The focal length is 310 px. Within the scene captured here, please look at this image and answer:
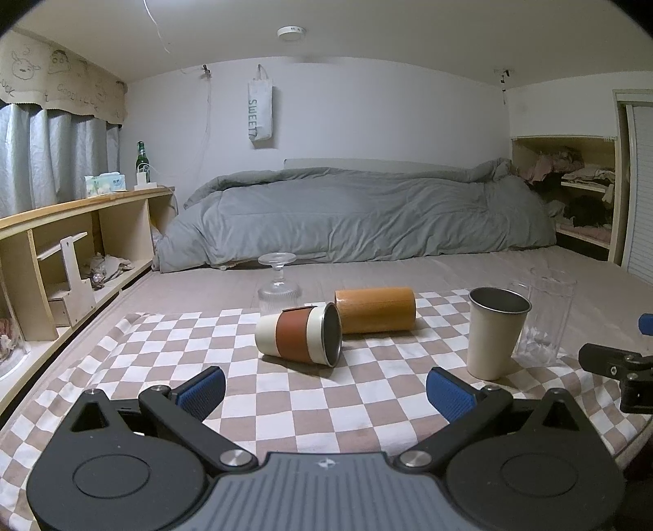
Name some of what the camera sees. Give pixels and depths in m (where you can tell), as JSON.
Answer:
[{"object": "upside-down stemmed glass", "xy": [278, 282]}, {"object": "orange-brown cylinder cup", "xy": [376, 309], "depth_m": 0.451}, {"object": "brown sleeve", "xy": [300, 339], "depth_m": 0.376}, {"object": "beige metal cup", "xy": [495, 332], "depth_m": 0.315}, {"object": "grey duvet", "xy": [359, 217], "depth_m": 1.168}, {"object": "checkered cloth", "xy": [172, 351], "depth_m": 0.425}]

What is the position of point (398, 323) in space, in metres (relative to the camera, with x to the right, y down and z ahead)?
(0.111, 0.039, 0.459)

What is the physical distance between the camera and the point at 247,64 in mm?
1141

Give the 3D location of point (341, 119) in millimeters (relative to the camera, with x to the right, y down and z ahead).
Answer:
(75, -886, 1330)

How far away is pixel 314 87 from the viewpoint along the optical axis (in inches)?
48.97

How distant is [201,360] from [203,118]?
1.324 m

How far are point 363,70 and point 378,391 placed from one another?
1562mm

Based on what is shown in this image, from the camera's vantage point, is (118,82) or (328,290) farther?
(118,82)

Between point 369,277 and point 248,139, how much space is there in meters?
0.928

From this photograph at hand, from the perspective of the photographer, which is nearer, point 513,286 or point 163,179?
point 513,286

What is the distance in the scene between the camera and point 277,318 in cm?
39.9

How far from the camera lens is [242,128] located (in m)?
1.270

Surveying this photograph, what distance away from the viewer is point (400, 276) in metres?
0.974

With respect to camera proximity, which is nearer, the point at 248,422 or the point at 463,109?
the point at 248,422

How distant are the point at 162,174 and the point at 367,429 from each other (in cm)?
150.7

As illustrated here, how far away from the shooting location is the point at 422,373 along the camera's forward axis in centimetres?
37.5

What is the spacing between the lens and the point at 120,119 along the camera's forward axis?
1084 millimetres

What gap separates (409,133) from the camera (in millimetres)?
1399
